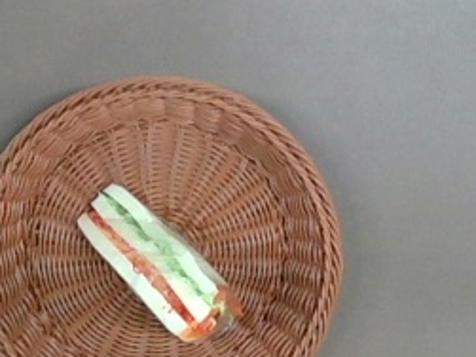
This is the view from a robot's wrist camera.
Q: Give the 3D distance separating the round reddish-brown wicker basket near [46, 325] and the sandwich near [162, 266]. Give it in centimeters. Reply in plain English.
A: The distance separating the round reddish-brown wicker basket near [46, 325] and the sandwich near [162, 266] is roughly 14.4cm.
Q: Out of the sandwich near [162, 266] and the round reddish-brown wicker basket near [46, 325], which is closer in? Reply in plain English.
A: Of the round reddish-brown wicker basket near [46, 325] and the sandwich near [162, 266], the one nearer the lens is the sandwich.
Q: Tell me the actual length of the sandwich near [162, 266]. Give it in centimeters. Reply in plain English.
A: In real life, the sandwich near [162, 266] is about 14.5cm long.
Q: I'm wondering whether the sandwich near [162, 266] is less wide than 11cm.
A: Yes.
